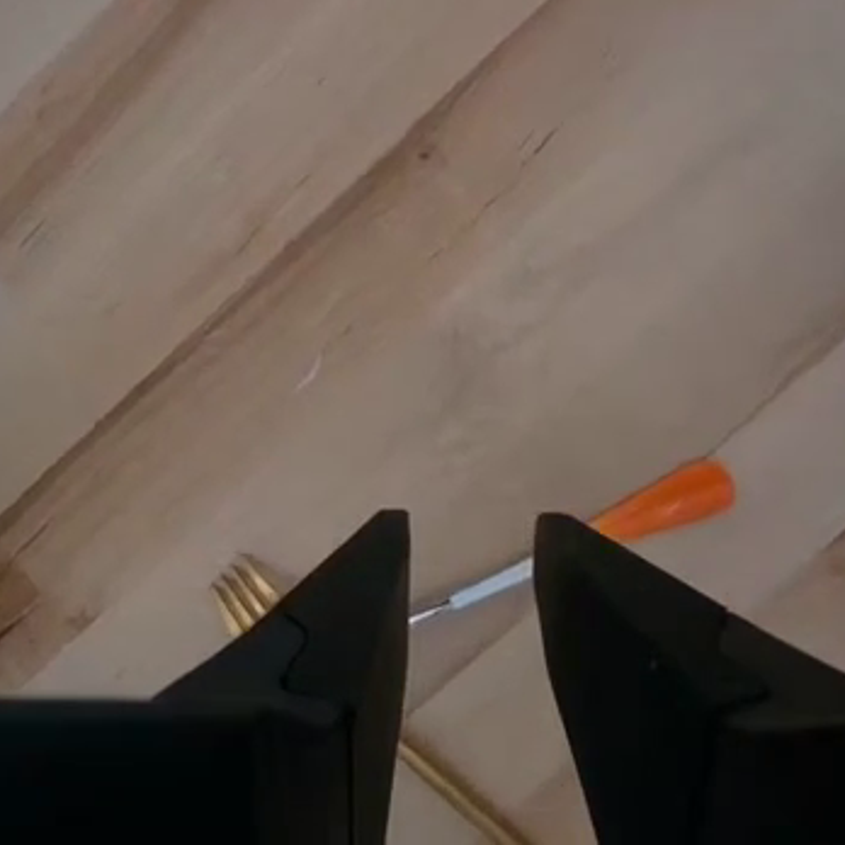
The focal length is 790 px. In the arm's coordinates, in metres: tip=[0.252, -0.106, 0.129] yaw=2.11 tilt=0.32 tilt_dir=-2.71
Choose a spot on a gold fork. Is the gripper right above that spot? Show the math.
Gold fork: pixel (246, 593)
Spot straight below the gripper: (429, 459)
Error right in the image: about -0.060 m
Error up in the image: about -0.043 m
Image right, in the arm's axes = (cos(yaw), sin(yaw)) = (cos(2.11), sin(2.11)) = (-0.513, 0.858)
Image up, in the arm's axes = (-sin(yaw), cos(yaw)) = (-0.858, -0.513)
Move = error right * image right + error up * image up = -0.060 * (-0.513, 0.858) + (-0.043) * (-0.858, -0.513) = (0.068, -0.029) m
Goal = tip + move = (0.252, -0.106) + (0.068, -0.029) = (0.320, -0.135) m
Distance to move = sqrt(0.068^2 + (-0.029)^2) = 0.074 m
Lined up (within 0.02 m)? 0.074 >= 0.02, so no
